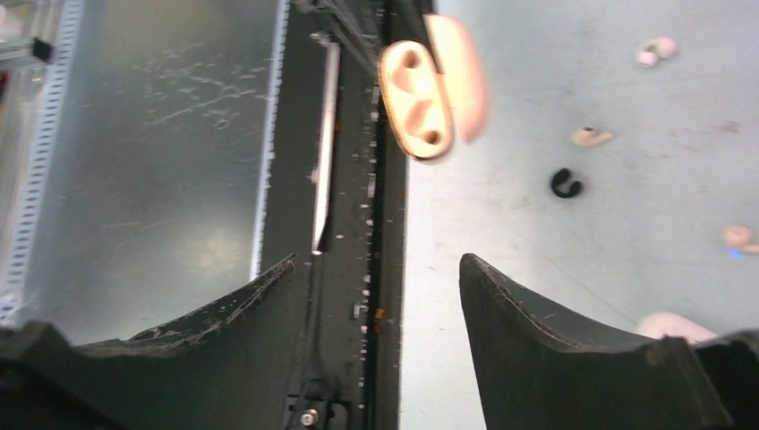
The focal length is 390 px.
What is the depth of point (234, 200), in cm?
42.2
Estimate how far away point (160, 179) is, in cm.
45.7
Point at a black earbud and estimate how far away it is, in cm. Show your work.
Position in the image: (562, 175)
Edge pixels: (554, 174), (575, 196)
Size in pixels = √((575 − 554)² + (196 − 174)²) = 30 px
Actual size ≈ 2.5 cm
Distance from the camera = focal length × actual size ÷ size in pixels = 390 × 2.5 ÷ 30 = 32.5 cm
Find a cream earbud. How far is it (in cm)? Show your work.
Position in the image: (586, 139)
Edge pixels: (572, 137), (613, 137)
Size in pixels = 613 − 572 = 41 px
Actual size ≈ 3.5 cm
Distance from the camera = focal length × actual size ÷ size in pixels = 390 × 3.5 ÷ 41 = 33.3 cm
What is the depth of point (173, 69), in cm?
48.7
